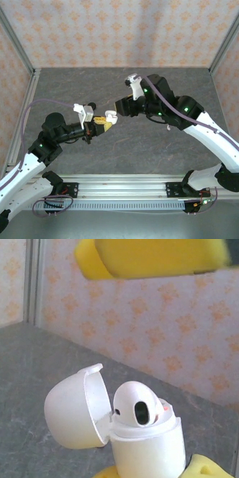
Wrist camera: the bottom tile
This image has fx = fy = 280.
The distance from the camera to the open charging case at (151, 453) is 79 mm.
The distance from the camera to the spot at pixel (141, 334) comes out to 815 mm.
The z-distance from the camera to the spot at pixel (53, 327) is 945 mm.
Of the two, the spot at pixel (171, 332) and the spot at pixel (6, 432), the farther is the spot at pixel (171, 332).
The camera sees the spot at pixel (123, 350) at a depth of 858 mm.
